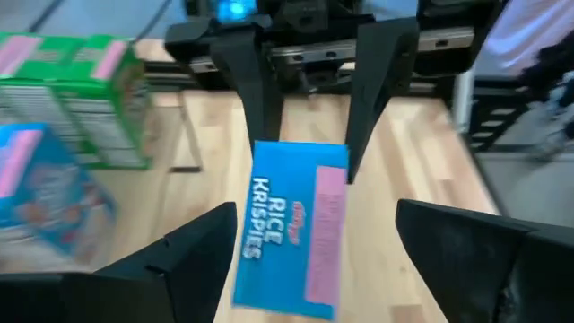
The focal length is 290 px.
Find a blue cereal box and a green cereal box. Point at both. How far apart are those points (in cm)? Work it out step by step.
Blue cereal box: at (290, 257), depth ≈ 10.4 cm
Green cereal box: at (100, 88), depth ≈ 23.9 cm
Offset in the image plane ≈ 18.4 cm
Depth offset = 23.9 − 10.4 = 13.5 cm
Total distance = √(offset in the image plane² + depth offset²) = √(18.4² + 13.5²) = 22.8 cm
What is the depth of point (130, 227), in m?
0.291
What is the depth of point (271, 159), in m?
0.115
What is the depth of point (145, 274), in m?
0.057
